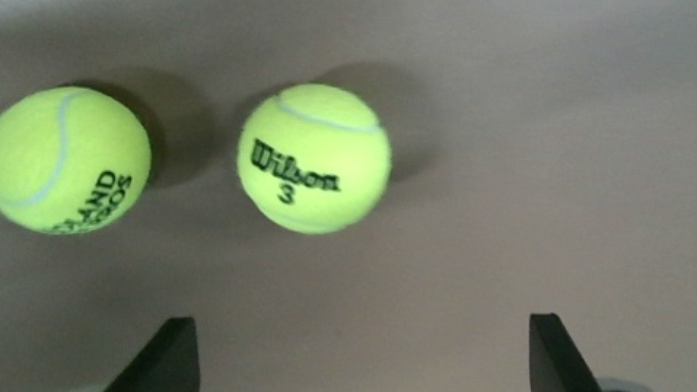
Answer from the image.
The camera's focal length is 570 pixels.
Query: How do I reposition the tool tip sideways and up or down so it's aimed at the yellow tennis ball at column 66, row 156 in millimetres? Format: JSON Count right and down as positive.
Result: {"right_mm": -126, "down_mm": -37}
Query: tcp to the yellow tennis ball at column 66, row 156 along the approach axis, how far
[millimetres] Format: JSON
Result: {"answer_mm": 72}
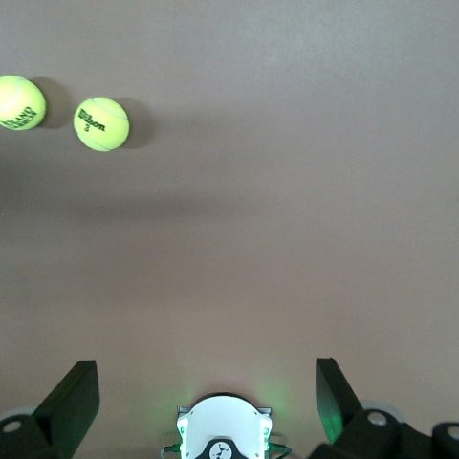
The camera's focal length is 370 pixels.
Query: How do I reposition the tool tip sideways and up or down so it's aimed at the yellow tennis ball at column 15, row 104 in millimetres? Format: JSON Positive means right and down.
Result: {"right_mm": -255, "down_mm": -182}
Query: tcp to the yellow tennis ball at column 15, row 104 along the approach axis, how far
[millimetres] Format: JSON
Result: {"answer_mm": 318}
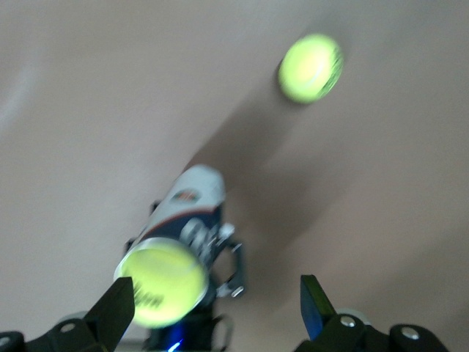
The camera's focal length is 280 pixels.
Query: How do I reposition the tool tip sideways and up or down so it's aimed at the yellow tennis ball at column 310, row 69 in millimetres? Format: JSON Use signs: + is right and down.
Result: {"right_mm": 93, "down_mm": -159}
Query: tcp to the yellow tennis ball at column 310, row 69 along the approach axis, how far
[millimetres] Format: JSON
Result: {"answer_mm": 163}
